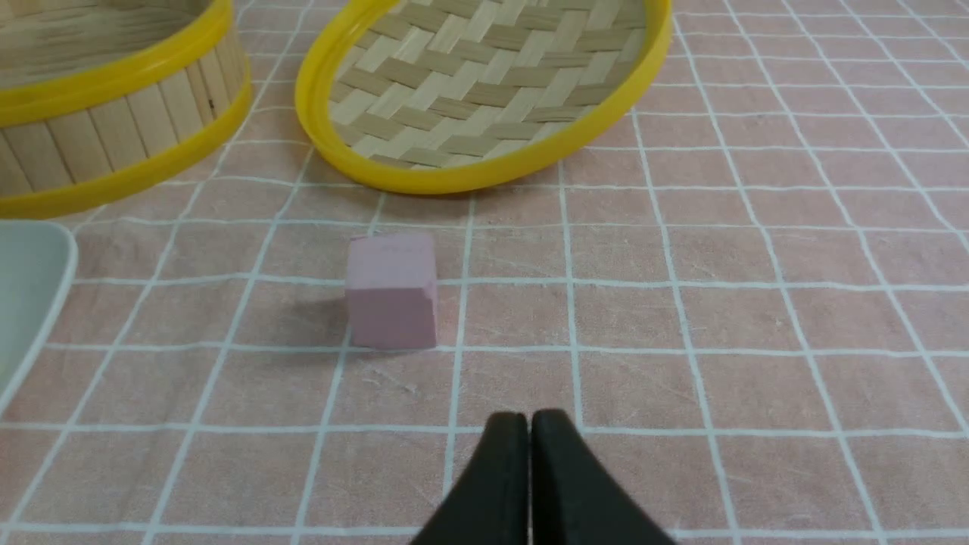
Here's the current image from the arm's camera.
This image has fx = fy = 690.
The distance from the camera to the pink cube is 11 in.
